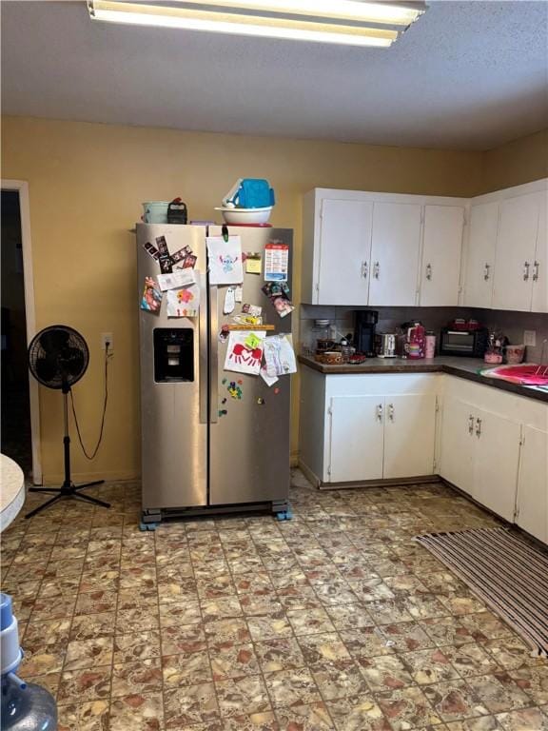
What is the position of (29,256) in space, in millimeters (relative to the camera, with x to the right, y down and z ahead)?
(-1651, -734, 3615)

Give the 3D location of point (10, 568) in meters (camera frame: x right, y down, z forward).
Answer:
(-1.33, 1.02, 2.71)

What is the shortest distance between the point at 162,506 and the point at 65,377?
40.4 inches

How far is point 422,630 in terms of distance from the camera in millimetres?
2281

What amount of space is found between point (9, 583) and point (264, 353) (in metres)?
1.76

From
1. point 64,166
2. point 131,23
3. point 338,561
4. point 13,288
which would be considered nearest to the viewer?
point 131,23

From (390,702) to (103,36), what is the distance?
288 cm

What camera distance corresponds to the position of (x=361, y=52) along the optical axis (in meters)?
2.45

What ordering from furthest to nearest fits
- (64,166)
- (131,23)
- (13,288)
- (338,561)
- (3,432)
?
1. (13,288)
2. (3,432)
3. (64,166)
4. (338,561)
5. (131,23)

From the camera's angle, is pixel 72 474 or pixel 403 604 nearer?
pixel 403 604

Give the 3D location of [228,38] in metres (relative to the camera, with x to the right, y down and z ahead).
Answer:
(-0.20, -1.41, 2.32)

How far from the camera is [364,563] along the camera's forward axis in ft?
9.24

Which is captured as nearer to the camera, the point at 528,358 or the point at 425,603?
the point at 425,603

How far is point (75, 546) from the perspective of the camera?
9.66ft

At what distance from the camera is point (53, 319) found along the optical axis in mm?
3707

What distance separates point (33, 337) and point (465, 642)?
10.1ft

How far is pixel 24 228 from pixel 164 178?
1.00 metres

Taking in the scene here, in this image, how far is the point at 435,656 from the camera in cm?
212

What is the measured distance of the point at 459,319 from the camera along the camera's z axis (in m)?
4.31

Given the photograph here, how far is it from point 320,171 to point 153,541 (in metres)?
2.83

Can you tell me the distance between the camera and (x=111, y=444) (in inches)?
154

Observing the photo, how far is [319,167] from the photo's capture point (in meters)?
4.02

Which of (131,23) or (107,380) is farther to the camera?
(107,380)
